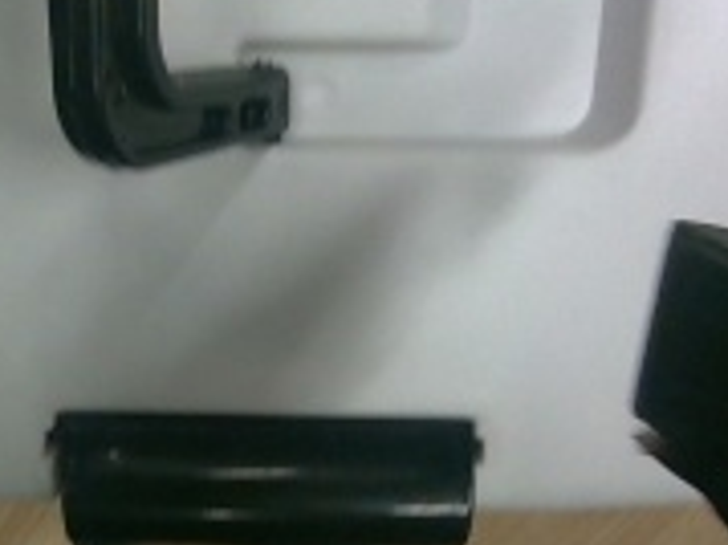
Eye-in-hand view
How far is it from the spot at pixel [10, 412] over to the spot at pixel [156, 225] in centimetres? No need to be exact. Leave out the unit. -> 4
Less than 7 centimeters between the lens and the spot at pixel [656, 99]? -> No
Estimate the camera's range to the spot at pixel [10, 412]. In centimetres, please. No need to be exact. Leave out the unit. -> 14
